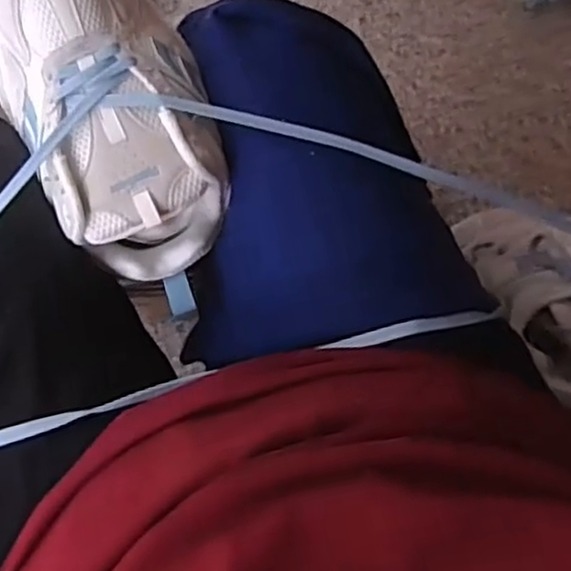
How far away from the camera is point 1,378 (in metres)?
0.391

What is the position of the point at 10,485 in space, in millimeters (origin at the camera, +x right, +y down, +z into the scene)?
(-148, 105, 378)

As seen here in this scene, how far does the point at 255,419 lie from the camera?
1.144ft

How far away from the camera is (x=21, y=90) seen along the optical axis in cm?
42.9

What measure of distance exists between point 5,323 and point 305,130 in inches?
8.52

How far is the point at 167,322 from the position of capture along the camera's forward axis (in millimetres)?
854

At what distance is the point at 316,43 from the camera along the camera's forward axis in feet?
1.480

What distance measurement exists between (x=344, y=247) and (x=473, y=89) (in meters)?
0.613

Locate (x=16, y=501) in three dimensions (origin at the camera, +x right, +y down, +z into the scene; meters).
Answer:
(-0.144, 0.112, 0.375)

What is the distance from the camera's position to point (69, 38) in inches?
15.72

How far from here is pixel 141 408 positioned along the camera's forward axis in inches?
14.92

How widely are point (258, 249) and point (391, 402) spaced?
0.150 m

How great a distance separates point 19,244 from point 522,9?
0.854 meters

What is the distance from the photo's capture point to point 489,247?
760 mm

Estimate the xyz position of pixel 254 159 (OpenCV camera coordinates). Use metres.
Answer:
(-0.021, -0.082, 0.442)

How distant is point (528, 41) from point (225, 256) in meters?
0.724

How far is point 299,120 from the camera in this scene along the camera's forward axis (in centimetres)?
43.9
